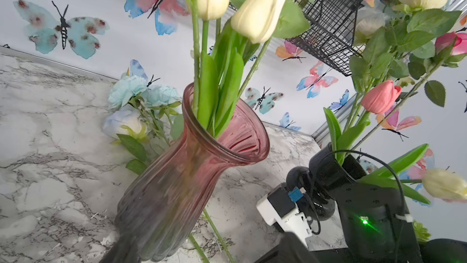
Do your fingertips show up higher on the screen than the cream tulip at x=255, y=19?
No.
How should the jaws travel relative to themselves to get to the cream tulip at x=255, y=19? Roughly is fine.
4cm to the right, 7cm up, 12cm forward.
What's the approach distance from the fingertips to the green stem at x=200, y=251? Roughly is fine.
16cm.
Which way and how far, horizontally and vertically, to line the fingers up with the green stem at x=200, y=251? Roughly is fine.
1cm to the left, 25cm down.
